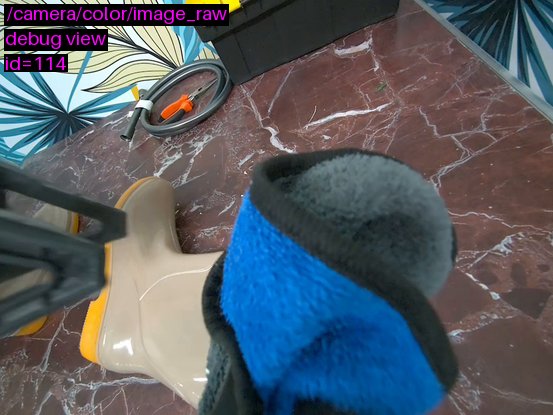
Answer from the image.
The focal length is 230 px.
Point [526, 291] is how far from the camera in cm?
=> 21.8
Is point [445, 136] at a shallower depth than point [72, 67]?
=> yes
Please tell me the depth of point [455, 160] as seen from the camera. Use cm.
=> 28.7
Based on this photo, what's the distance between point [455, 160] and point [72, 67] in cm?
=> 79.7
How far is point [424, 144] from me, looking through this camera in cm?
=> 30.8
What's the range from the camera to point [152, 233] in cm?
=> 31.1
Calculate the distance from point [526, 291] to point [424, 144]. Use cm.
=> 17.3
